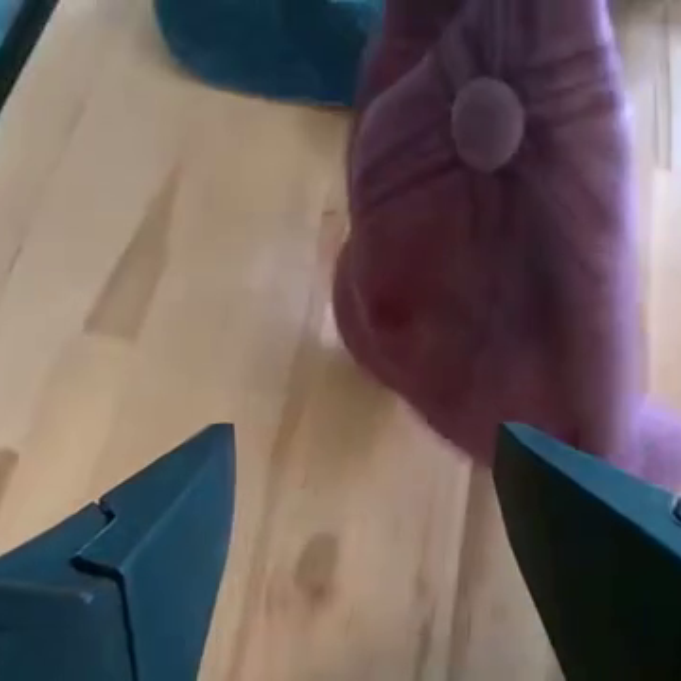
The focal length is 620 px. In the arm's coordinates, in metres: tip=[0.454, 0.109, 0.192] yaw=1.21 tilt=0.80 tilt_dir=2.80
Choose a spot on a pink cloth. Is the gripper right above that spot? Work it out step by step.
Pink cloth: pixel (488, 271)
Where the gripper would land: (346, 561)
Error right in the picture ≈ 0.028 m
Error up in the picture ≈ 0.043 m
Picture right, in the arm's axes = (cos(yaw), sin(yaw)) = (cos(1.21), sin(1.21)) = (0.353, 0.936)
Picture up, in the arm's axes = (-sin(yaw), cos(yaw)) = (-0.936, 0.353)
Move = error right · picture right + error up · picture up = 0.028 · (0.353, 0.936) + 0.043 · (-0.936, 0.353) = (-0.030, 0.041) m
Goal = tip + move = (0.454, 0.109) + (-0.030, 0.041) = (0.424, 0.150) m
Length of the move = √((-0.030)² + 0.041²) = 0.051 m
Lined up (within 0.02 m)? 0.051 ≥ 0.02, so no
